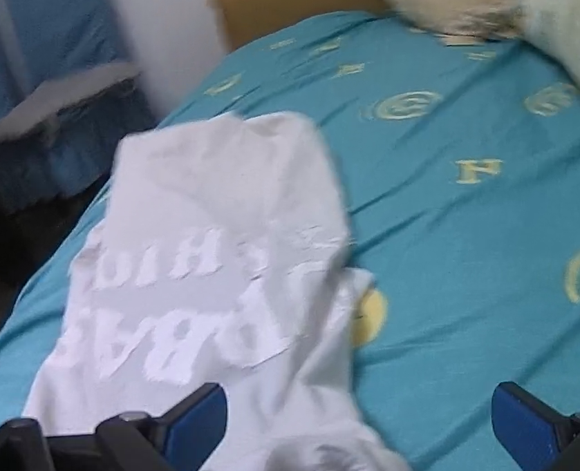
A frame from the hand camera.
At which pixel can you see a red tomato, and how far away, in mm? red tomato not visible
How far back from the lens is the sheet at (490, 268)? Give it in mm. approx. 349 millimeters
